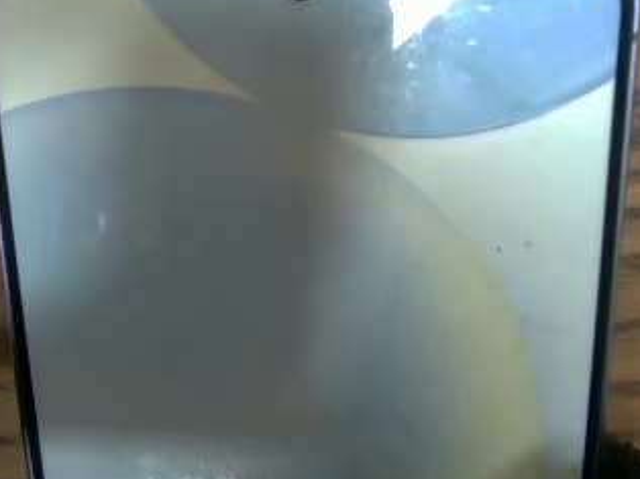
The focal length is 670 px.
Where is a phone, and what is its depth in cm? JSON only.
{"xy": [308, 115], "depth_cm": 8.3}
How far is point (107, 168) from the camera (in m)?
0.084
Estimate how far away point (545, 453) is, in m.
0.094
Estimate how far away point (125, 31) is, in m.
0.081
